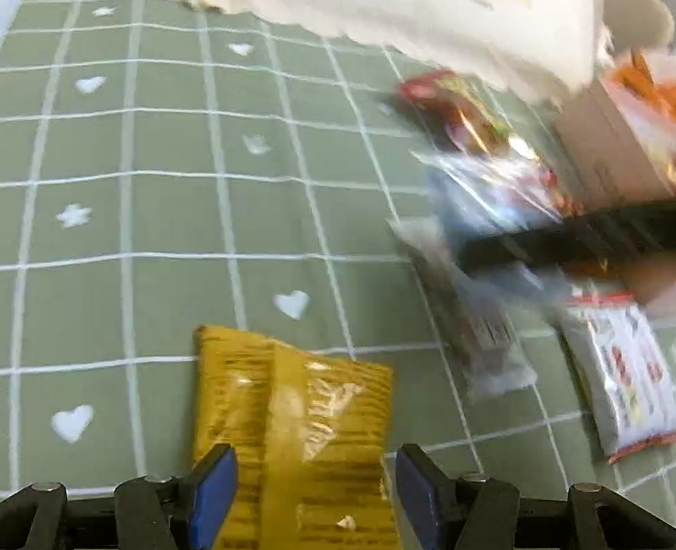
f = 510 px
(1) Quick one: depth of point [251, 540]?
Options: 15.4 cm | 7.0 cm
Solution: 15.4 cm
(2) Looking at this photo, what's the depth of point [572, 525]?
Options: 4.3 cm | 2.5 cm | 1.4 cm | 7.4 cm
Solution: 7.4 cm
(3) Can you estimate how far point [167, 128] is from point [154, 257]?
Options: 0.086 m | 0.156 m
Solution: 0.086 m
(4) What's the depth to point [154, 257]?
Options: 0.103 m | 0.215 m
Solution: 0.215 m
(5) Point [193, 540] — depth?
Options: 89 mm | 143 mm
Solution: 89 mm
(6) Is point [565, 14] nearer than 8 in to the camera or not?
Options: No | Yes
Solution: No
